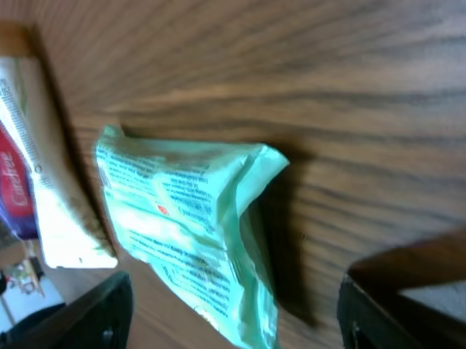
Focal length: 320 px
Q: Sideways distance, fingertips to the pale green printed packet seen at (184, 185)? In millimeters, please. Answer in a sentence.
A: The side offset from the fingertips to the pale green printed packet seen at (184, 185) works out to 16 millimeters to the left.
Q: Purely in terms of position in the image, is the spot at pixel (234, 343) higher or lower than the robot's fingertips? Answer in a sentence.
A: The spot at pixel (234, 343) is lower in the image.
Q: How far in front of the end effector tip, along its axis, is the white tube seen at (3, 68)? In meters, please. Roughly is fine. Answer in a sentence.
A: The forward offset of the white tube seen at (3, 68) from the gripper's fingertips along the gripper's pointing direction is 0.16 meters.
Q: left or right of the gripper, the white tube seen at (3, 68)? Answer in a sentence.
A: Relative to the gripper, the white tube seen at (3, 68) is on the left.
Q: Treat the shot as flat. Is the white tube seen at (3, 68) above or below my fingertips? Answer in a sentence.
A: In the shot, the white tube seen at (3, 68) is above the fingertips.
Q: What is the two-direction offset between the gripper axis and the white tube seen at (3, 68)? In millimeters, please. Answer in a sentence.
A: To line the gripper up with the white tube seen at (3, 68) in its own frame, it should move 165 millimeters to the left and 47 millimeters up.
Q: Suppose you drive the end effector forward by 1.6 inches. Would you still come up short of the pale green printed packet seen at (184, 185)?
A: no
